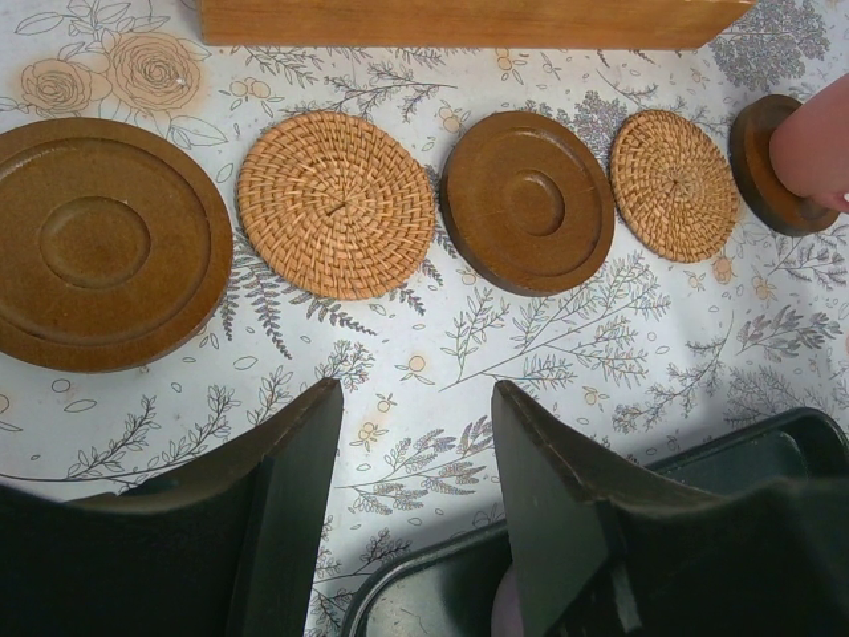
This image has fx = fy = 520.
- Before grasping the mauve cup near (809, 146), should you move the gripper right?
- Yep
- How far must you still advance to be level with the mauve cup near (809, 146)?
- Depth-wise, along the approach, the mauve cup near (809, 146) lies in front of the fingers by 0.230 m.
- the black tray near (438, 591) less than 0.07 m from the end effector fingertips
- Nope
